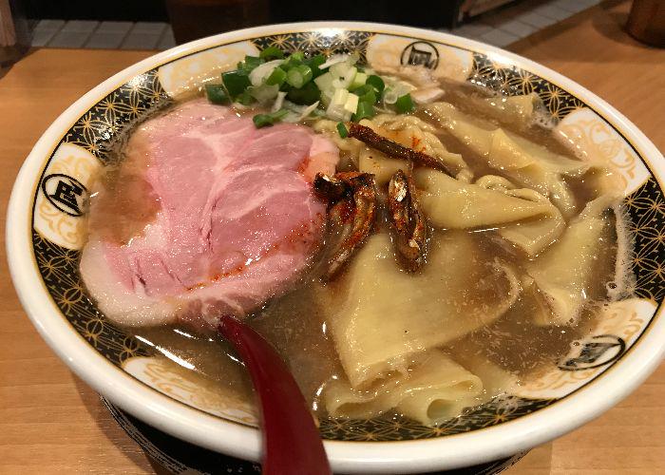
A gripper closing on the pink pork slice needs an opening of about 93 mm.
